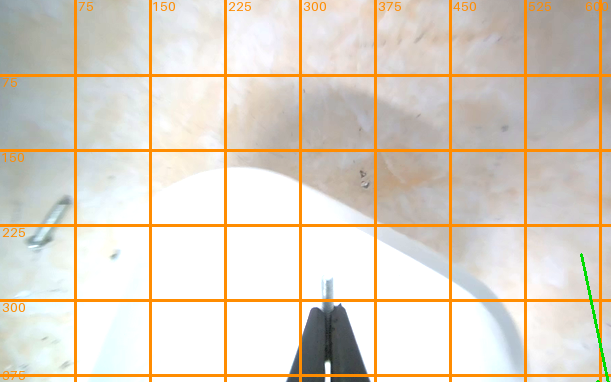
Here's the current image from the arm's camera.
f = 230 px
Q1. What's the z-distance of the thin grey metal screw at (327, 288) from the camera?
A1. 94 millimetres

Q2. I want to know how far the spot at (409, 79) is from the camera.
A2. 136 millimetres

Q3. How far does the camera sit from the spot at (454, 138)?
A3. 137 millimetres

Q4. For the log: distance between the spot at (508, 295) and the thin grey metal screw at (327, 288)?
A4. 136 millimetres

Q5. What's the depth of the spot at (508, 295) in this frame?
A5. 143 millimetres

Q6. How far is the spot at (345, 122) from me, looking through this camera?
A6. 141 millimetres

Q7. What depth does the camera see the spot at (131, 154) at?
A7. 153 millimetres

